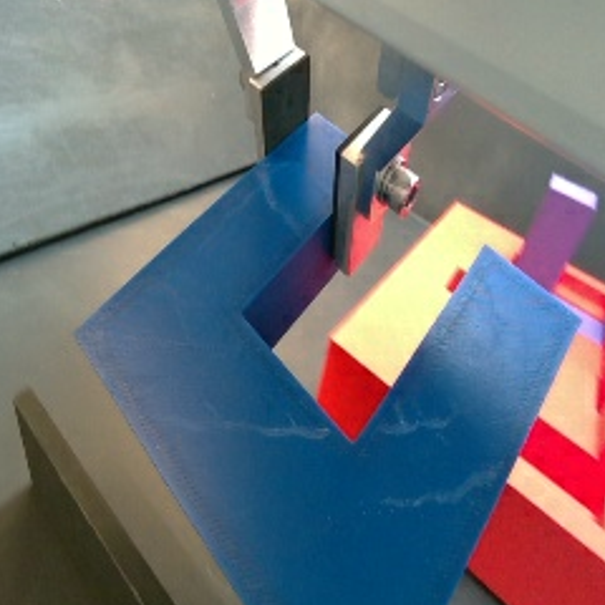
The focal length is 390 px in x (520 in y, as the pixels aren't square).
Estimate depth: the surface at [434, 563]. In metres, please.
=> Around 0.087 m.
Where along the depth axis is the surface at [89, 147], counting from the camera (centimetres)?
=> The surface at [89, 147] sits about 32.1 cm away.
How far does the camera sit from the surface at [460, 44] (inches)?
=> Somewhere near 2.6 in.
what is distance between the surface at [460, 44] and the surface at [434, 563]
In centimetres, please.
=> approx 7.9 cm
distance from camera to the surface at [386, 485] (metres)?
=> Roughly 0.094 m from the viewpoint.
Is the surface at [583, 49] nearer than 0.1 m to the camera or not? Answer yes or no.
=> Yes
